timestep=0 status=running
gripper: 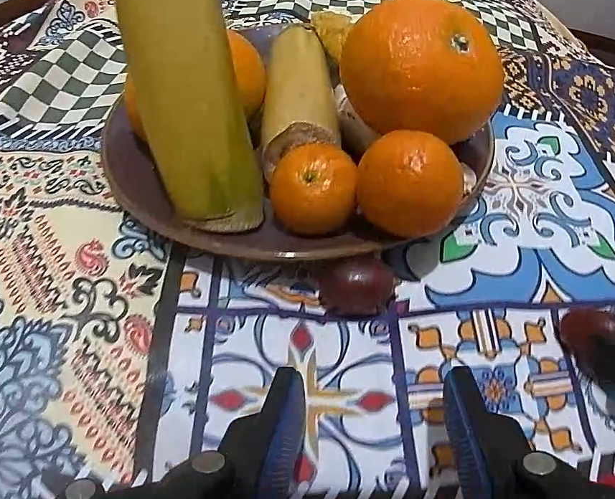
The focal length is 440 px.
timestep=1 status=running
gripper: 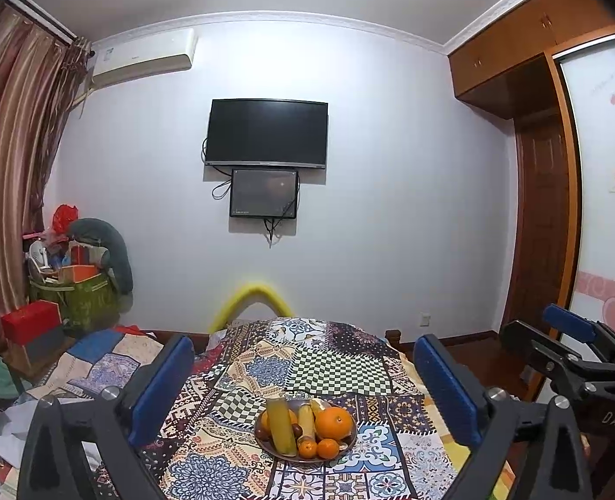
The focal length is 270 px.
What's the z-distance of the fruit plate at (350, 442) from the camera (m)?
Approx. 0.378 m.
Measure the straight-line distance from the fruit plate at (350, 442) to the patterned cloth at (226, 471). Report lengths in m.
Approx. 0.219 m.
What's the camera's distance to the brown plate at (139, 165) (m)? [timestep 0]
Approx. 0.189 m.
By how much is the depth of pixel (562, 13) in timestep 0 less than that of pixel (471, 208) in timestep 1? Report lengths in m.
0.324 m.
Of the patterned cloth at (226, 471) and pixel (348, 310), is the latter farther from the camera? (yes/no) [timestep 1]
Yes.
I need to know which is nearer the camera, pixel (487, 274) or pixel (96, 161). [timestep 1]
Pixel (96, 161).
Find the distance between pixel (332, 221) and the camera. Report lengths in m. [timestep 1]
Approx. 1.649 m.
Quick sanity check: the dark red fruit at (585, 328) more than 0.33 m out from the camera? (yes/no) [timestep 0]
No.
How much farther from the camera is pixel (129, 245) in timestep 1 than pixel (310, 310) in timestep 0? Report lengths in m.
1.330 m.
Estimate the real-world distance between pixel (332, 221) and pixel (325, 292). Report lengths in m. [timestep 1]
Approx. 0.454 m.
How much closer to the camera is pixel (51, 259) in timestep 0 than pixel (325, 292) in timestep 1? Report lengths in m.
1.548 m.
